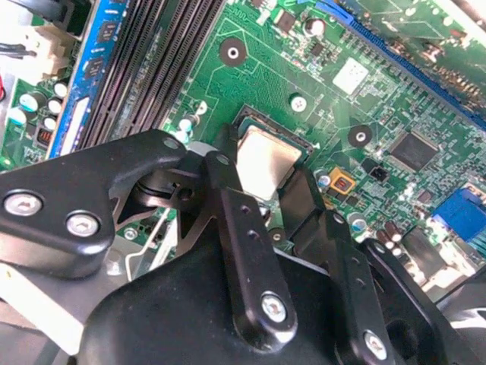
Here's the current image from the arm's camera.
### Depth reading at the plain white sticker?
13.8 cm.

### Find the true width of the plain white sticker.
1.1 cm.

